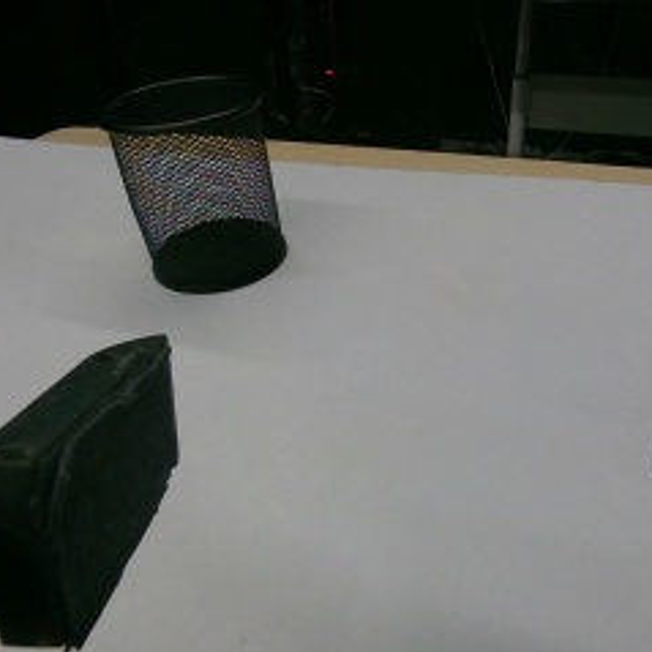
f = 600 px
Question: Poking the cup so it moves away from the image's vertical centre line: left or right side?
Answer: Right.

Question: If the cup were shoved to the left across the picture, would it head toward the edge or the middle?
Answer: The edge.

